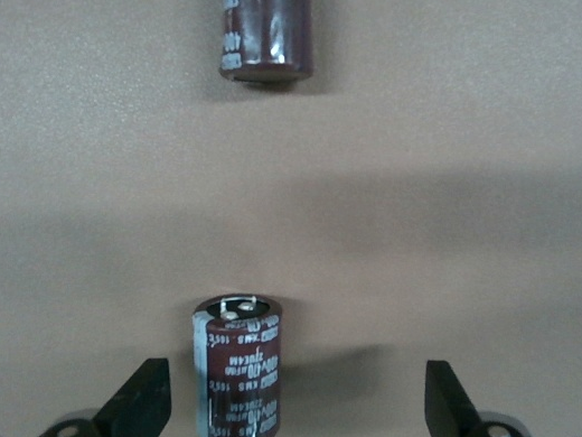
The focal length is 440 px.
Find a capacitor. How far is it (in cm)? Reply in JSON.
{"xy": [237, 327], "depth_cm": 13.5}
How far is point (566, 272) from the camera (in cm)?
16.7
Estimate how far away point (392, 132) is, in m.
0.155
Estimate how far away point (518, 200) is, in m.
0.162
